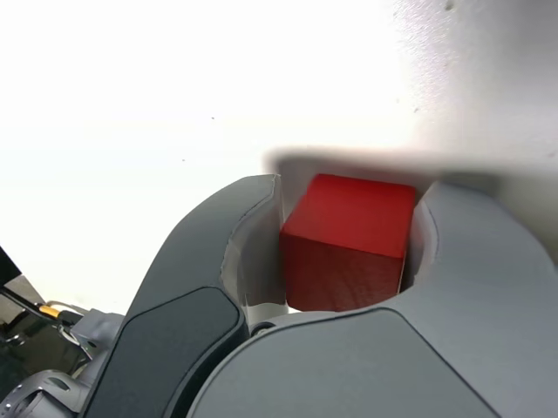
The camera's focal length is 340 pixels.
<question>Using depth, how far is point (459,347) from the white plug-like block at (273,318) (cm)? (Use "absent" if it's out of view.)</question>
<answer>absent</answer>
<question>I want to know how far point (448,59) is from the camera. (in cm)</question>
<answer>About 9.9 cm</answer>
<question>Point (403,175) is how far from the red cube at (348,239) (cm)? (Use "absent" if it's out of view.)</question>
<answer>About 3.9 cm</answer>
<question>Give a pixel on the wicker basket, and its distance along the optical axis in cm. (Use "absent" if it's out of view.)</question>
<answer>absent</answer>
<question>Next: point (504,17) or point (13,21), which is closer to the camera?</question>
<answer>Point (504,17)</answer>
